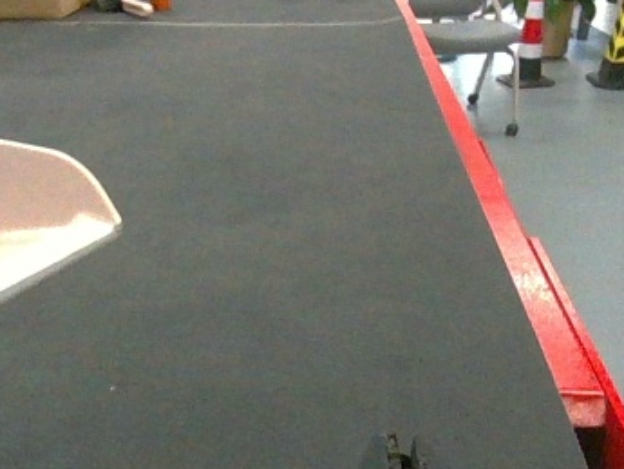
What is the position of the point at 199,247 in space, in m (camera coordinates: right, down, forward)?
(-0.098, 0.012, 0.637)

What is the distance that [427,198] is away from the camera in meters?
0.733

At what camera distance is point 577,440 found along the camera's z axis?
0.437 metres

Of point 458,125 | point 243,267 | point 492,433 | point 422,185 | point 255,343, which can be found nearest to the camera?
point 492,433

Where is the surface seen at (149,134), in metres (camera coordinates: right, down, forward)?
(-0.203, -0.123, 0.920)

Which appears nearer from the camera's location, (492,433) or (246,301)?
(492,433)

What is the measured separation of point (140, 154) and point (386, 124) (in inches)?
12.34

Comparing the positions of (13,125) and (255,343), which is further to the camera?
(13,125)

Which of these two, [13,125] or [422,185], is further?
[13,125]

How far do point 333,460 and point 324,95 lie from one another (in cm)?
75.0

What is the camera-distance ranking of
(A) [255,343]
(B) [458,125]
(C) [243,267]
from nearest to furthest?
(A) [255,343]
(C) [243,267]
(B) [458,125]

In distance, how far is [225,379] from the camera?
0.459m

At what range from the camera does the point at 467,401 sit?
0.438 m

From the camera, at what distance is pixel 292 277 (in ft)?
1.912

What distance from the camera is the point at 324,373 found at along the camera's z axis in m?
0.465

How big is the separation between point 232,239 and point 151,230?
0.081 meters

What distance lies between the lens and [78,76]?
3.845ft

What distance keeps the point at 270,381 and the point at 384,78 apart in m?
0.779

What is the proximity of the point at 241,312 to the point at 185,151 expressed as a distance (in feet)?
1.259

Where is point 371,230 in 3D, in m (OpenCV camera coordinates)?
(0.055, -0.003, 0.667)

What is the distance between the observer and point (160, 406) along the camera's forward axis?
1.428 feet

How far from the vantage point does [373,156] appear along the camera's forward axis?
0.846 metres

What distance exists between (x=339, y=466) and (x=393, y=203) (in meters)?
0.378
